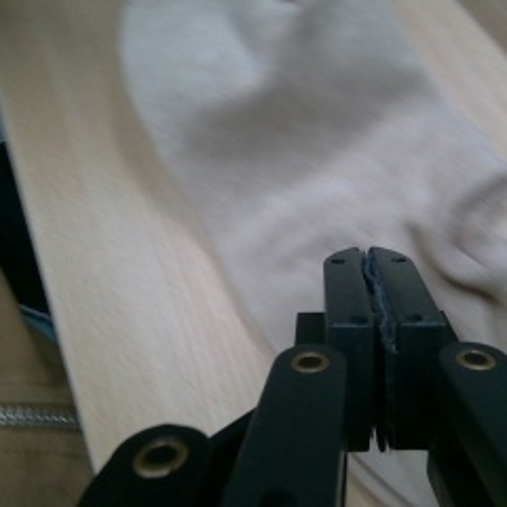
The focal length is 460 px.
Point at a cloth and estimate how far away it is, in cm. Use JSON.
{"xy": [324, 155], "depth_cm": 15.4}
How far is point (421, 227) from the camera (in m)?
0.14
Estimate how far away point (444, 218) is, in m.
0.14
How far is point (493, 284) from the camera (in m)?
0.13
